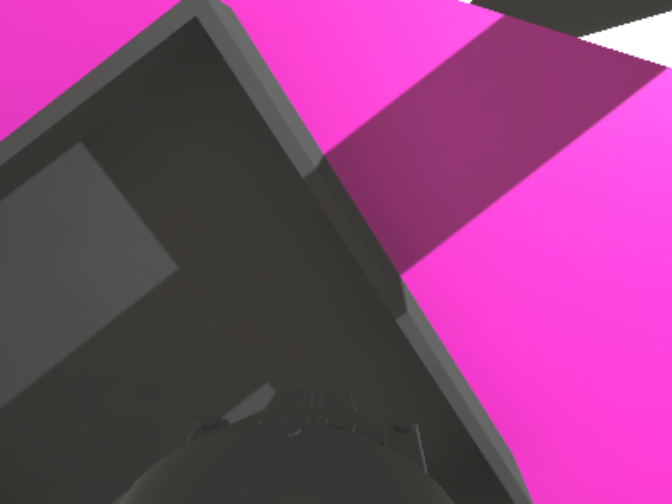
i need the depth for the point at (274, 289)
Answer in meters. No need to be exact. Around 0.23 meters
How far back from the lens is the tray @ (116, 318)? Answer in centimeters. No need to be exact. Around 23 centimeters
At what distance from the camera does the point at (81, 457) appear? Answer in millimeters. Around 255 millimeters
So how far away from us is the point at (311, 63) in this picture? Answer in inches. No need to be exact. Around 8 inches
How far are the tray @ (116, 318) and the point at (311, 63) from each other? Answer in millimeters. Around 133 millimeters
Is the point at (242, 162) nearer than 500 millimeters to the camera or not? Yes
